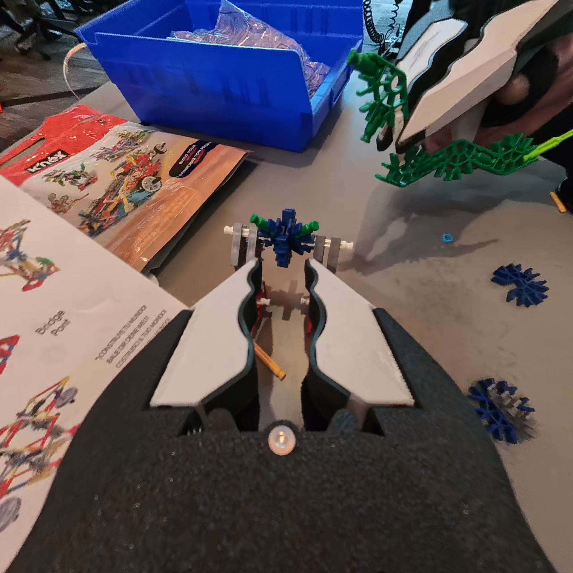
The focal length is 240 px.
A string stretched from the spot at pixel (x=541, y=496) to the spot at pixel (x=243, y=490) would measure 21 cm.
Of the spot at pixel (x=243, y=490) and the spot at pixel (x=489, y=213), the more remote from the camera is the spot at pixel (x=489, y=213).
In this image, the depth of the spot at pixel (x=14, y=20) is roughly 237 cm.
